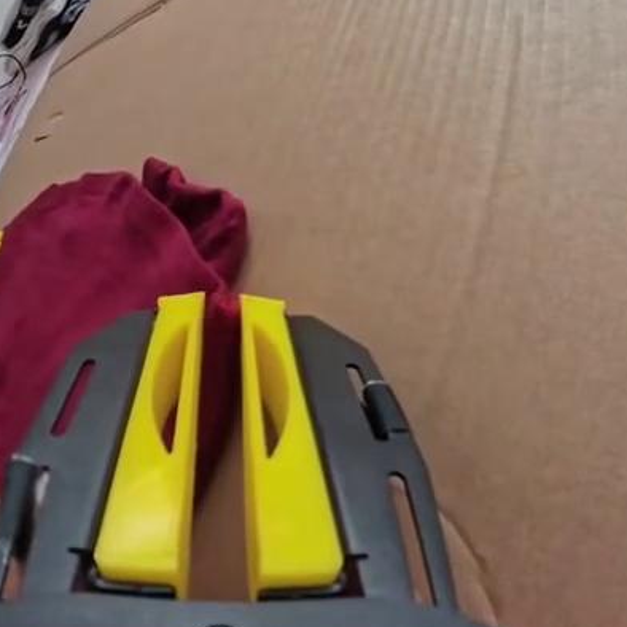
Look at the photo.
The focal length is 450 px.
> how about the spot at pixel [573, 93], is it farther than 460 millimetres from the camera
no
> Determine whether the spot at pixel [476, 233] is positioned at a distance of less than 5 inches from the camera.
no
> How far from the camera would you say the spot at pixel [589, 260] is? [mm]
192 millimetres
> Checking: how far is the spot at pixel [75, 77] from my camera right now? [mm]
865 millimetres
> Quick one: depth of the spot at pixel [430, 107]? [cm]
26.9 centimetres
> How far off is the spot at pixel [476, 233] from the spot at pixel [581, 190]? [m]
0.059 metres
